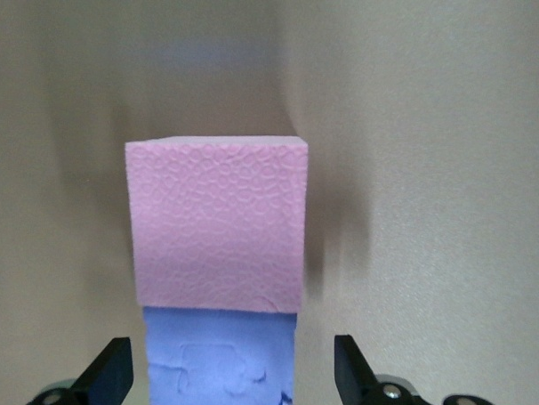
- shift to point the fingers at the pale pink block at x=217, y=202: left by 3 mm; up by 69 mm
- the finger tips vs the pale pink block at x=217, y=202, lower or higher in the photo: lower
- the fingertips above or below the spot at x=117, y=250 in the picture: below
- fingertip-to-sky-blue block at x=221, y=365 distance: 32 mm
